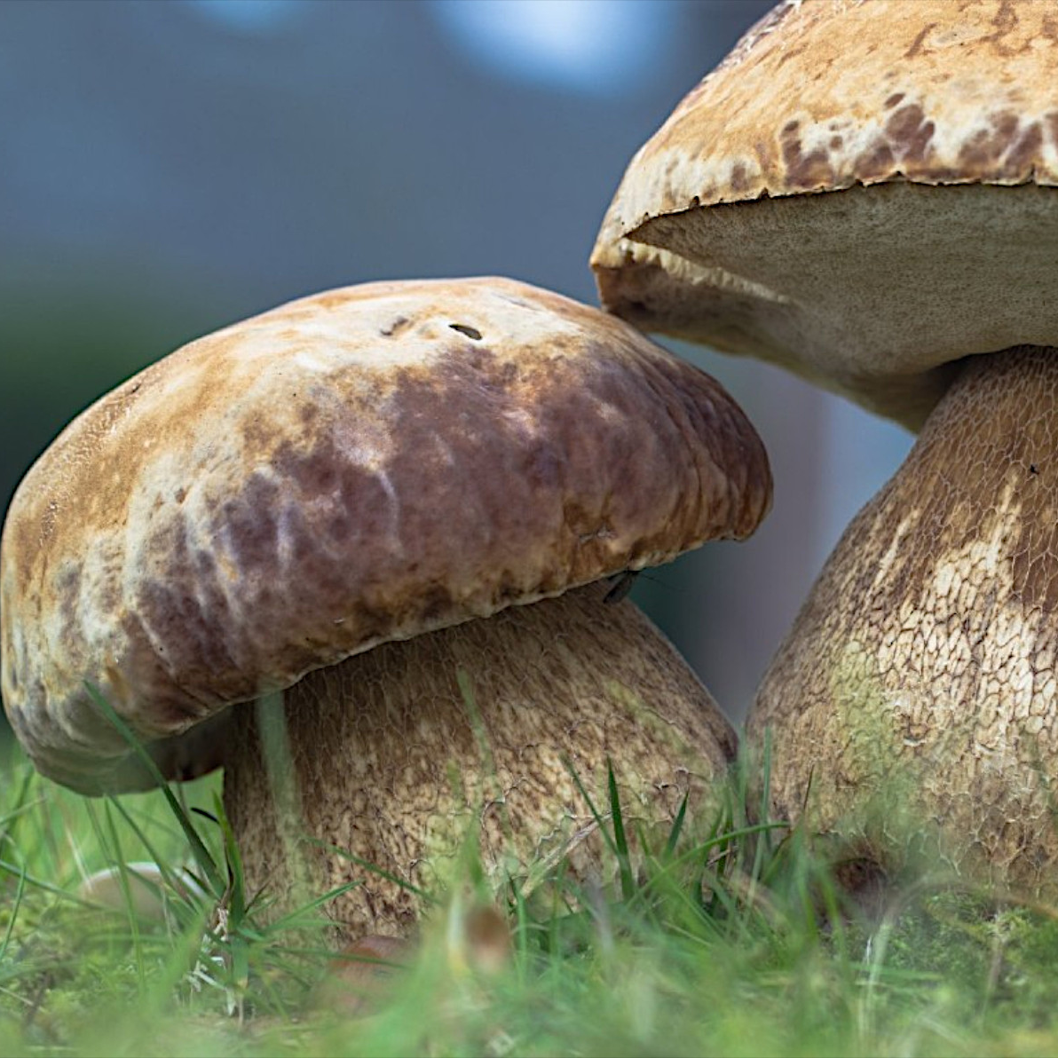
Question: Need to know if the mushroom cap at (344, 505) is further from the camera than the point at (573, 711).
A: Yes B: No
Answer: B

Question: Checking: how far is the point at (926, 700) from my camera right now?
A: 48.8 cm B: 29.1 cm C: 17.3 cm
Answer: B

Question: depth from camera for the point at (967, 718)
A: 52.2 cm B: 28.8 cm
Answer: B

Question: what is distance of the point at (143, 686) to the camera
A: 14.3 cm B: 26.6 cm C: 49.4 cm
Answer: B

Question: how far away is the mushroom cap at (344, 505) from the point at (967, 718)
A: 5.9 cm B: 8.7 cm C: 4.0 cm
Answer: B

